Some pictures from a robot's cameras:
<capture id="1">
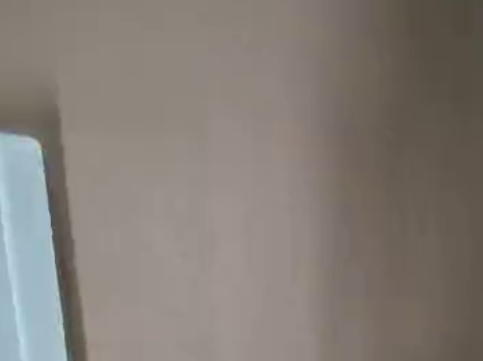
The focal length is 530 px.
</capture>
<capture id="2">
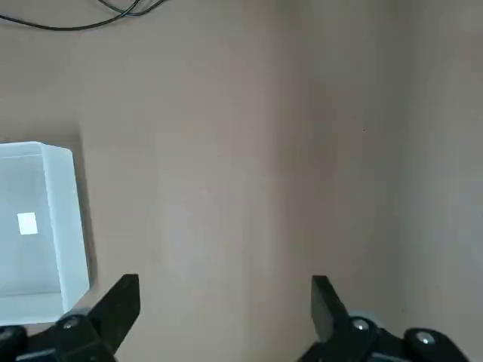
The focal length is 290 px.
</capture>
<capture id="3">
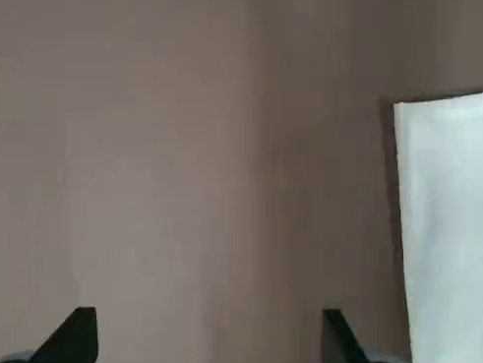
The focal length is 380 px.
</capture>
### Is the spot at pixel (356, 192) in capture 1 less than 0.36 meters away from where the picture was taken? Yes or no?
no

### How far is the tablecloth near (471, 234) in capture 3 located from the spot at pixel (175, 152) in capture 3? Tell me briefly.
Estimated: 0.483 meters.

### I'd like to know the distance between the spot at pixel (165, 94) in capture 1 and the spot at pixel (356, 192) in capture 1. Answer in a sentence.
I get 0.221 meters.

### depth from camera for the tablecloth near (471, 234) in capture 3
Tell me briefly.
Depth: 0.609 meters.

